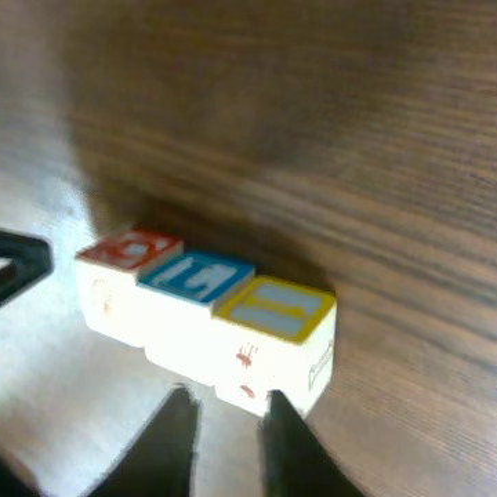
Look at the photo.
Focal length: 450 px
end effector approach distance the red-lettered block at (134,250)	77 mm
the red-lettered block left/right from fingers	34 mm left
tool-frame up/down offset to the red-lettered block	2 mm up
